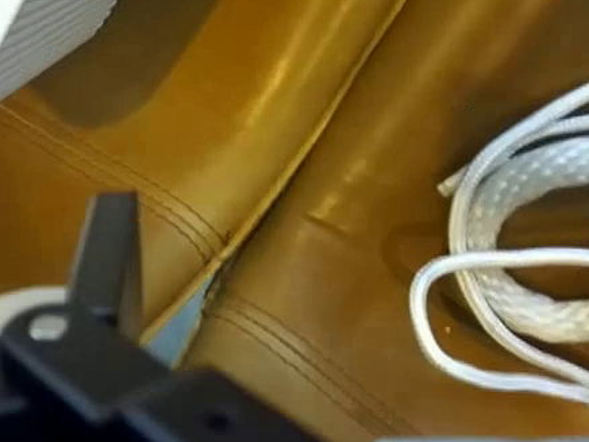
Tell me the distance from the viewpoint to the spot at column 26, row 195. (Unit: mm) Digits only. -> 408
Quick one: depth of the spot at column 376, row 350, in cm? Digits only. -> 44.2
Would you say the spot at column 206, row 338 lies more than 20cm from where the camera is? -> Yes
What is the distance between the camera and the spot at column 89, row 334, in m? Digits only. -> 0.114
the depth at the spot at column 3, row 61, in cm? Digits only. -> 31.5
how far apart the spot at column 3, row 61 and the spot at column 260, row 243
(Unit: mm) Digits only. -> 162
